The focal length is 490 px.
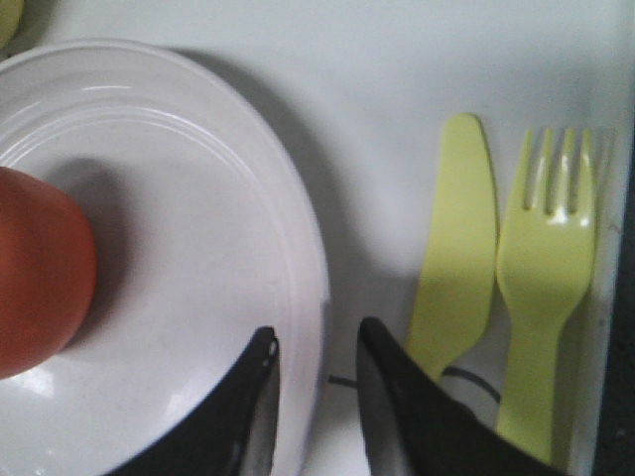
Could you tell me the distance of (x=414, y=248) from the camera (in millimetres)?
160

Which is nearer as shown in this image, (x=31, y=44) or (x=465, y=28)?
(x=465, y=28)

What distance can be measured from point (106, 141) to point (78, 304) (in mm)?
73

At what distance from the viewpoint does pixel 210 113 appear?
187 mm

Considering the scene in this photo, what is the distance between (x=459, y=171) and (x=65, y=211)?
129 millimetres

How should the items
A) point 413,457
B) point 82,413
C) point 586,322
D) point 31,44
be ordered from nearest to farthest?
point 413,457 < point 586,322 < point 82,413 < point 31,44

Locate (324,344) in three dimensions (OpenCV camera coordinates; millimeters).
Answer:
(3, 38, 159)

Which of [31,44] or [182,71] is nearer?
[182,71]

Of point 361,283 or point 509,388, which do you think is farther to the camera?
point 361,283

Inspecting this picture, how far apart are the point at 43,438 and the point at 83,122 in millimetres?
125

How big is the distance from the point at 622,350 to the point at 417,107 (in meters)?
0.10

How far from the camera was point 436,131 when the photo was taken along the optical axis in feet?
0.54

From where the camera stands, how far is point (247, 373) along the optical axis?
0.09 metres

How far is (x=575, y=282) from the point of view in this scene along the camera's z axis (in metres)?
0.14

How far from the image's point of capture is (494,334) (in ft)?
0.48

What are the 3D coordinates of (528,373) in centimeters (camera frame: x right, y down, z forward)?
(6.0, 4.1, 13.8)

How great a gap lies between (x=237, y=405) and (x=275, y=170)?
0.10 m

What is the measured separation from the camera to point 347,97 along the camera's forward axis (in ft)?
0.57

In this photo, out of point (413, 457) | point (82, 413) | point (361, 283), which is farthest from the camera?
point (82, 413)

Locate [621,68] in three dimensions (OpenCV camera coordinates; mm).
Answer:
(90, -46, 144)

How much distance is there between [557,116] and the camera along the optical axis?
15.0 cm

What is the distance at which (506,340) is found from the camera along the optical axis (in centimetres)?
14.5
